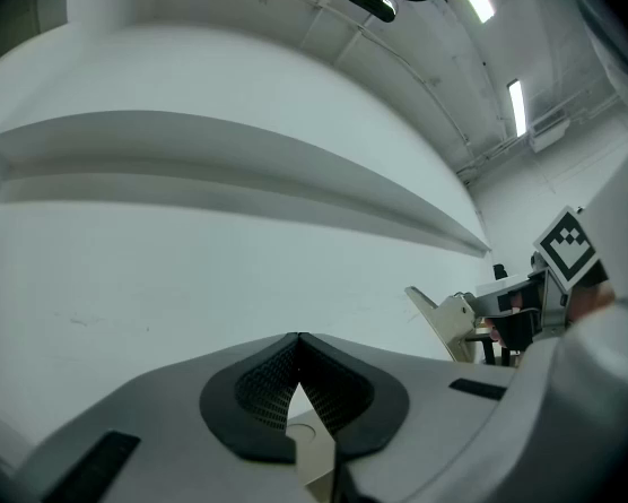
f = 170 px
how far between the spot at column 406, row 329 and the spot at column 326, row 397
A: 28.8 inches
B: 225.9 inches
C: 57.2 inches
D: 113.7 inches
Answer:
A: 28.8 inches
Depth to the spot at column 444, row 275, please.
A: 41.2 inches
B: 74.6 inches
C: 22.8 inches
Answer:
A: 41.2 inches
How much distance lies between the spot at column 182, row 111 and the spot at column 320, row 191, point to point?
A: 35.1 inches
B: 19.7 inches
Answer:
B: 19.7 inches
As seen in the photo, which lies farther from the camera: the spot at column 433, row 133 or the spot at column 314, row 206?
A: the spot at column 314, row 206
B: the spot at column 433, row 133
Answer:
B: the spot at column 433, row 133
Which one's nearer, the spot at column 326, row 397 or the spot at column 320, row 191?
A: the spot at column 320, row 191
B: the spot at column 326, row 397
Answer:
B: the spot at column 326, row 397
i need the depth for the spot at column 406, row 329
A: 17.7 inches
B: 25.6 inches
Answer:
B: 25.6 inches
